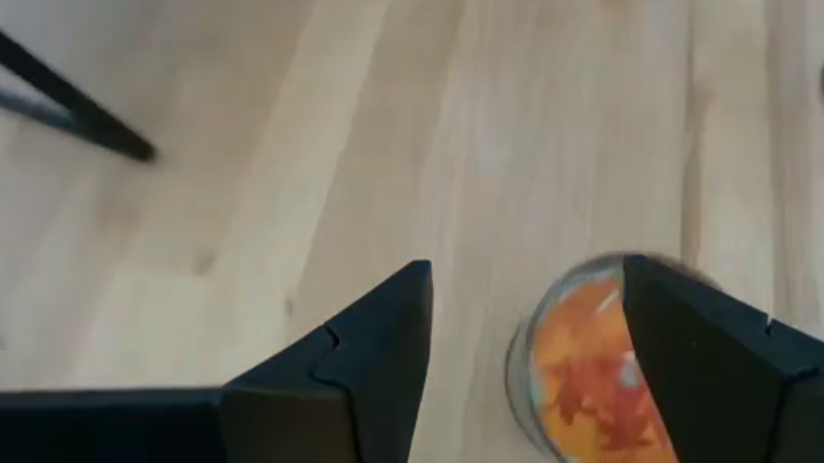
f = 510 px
### If the gripper were to line up with the jar near (583, 368), would it shift left or right?
Right.

### What's the camera depth reading for the jar near (583, 368)?
6.7 in.

### in my own camera frame should I move up or down so I'm pointing straight at the jar near (583, 368)
Down.

